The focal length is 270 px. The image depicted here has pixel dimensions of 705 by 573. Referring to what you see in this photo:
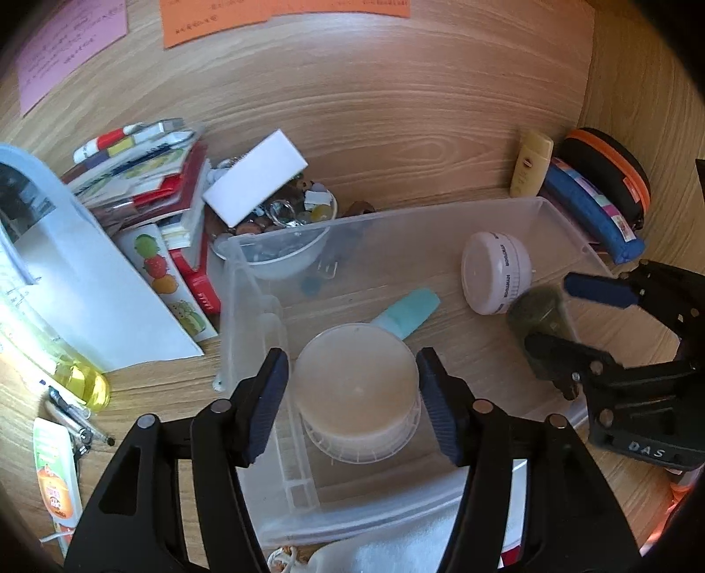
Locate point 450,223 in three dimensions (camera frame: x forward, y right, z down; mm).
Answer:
(194, 77, -48)

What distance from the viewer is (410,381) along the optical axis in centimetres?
10.3

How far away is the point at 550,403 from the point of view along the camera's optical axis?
0.14 meters

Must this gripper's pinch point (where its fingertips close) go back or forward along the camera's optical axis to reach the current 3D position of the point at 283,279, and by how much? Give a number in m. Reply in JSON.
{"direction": "forward", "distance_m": 0.052}

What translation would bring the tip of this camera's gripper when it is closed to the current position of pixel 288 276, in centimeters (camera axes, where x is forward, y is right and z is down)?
(5.2, -4.2, -4.2)

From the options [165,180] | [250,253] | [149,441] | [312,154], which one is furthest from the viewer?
[312,154]

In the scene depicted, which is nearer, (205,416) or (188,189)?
(205,416)

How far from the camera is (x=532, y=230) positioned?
0.721ft

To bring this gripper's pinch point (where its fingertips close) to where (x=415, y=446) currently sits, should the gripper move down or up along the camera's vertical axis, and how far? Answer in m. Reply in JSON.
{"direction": "down", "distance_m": 0.062}

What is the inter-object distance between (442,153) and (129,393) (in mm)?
377

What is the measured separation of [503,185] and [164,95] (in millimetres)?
396

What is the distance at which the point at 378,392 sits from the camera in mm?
103

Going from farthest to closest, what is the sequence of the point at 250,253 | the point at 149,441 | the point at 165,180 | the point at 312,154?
the point at 312,154 → the point at 250,253 → the point at 165,180 → the point at 149,441

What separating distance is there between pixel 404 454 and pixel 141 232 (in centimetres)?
20.2

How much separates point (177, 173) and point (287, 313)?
124mm

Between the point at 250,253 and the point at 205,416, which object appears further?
the point at 250,253

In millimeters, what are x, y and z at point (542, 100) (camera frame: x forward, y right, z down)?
(215, 245, -237)

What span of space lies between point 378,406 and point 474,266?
0.14m

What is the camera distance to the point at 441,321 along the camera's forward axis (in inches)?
7.40

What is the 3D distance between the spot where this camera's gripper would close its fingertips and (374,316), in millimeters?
67

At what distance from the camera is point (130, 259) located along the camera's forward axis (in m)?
0.12

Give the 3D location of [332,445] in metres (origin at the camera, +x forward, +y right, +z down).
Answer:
(0.103, -0.008, 0.069)

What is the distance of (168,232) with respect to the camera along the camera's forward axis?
0.13 meters

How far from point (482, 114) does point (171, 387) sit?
38.8cm

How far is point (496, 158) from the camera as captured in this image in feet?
0.90

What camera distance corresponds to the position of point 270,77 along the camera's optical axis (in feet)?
0.50

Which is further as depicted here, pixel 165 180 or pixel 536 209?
pixel 536 209
